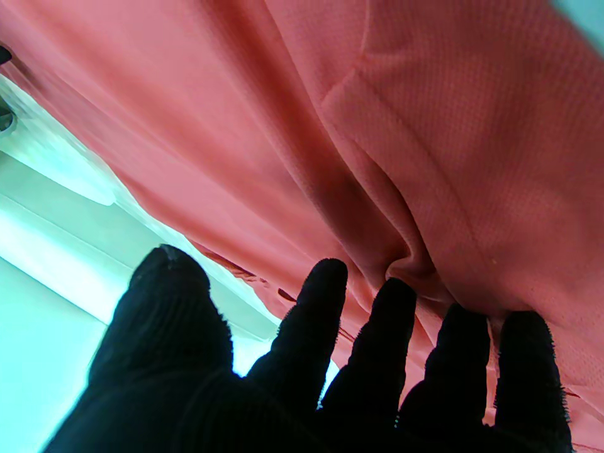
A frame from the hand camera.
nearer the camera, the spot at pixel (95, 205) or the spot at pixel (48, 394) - The spot at pixel (48, 394).
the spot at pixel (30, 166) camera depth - 64.2 cm.
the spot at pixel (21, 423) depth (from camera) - 47.4 cm.
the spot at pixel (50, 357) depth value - 52.7 cm.
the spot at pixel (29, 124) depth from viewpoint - 53.4 cm.
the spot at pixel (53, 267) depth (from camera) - 57.4 cm.
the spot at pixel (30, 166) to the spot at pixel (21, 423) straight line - 41.7 cm.
